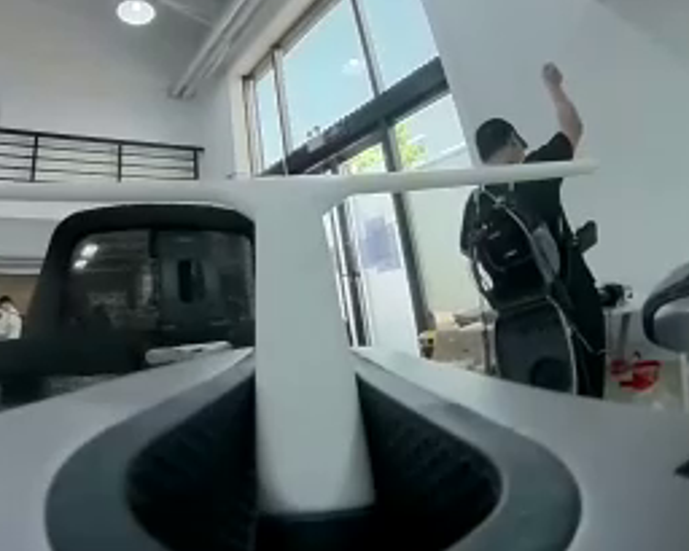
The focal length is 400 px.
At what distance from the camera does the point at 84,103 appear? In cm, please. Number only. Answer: 482.1
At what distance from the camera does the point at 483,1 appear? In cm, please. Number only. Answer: 237.7
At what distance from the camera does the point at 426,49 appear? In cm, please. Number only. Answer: 317.8
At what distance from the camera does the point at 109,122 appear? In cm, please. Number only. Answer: 509.3
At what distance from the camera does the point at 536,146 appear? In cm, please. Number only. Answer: 234.4
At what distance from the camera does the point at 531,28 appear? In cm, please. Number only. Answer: 218.0
